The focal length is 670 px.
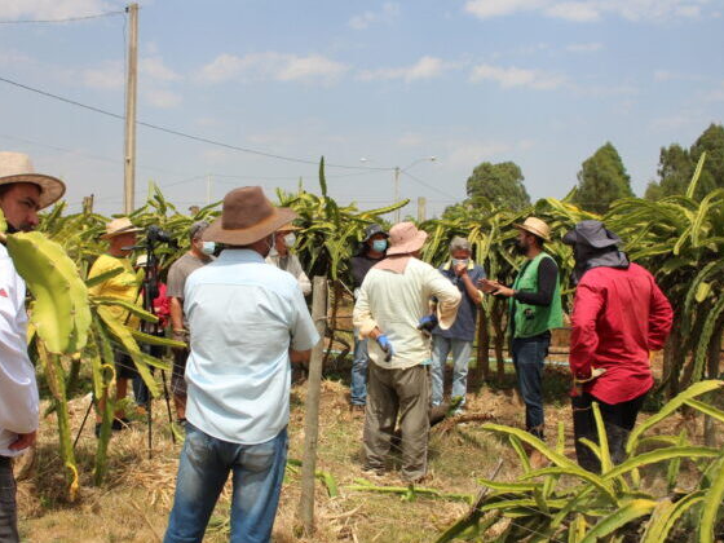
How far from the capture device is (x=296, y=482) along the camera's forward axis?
4.57 metres

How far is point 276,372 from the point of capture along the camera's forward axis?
8.70ft

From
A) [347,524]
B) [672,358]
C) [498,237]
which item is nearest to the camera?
[347,524]

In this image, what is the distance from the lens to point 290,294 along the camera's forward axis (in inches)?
105

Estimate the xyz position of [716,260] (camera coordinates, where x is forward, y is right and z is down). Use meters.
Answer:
(4.32, 2.25, -0.07)

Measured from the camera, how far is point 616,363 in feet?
13.3

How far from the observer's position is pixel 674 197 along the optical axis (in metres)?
4.69

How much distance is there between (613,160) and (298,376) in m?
30.5

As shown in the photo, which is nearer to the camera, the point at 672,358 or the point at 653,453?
the point at 653,453

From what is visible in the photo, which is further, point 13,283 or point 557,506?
point 557,506

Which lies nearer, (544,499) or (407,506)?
(544,499)

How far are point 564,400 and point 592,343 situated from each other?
3.90m

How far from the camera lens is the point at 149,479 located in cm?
452

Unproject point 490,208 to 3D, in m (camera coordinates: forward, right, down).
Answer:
(7.44, 1.42, -0.69)

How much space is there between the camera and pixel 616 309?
3978mm

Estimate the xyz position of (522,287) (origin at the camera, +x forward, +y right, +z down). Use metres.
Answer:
(5.38, 1.28, 0.13)

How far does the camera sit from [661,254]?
469 cm

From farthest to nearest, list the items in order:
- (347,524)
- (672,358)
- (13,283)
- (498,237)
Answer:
(498,237)
(672,358)
(347,524)
(13,283)

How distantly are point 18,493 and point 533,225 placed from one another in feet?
13.4

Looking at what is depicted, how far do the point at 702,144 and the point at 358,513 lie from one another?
3425cm

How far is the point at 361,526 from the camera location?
394cm

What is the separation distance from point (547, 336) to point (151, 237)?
3198 mm

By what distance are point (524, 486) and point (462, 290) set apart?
412cm
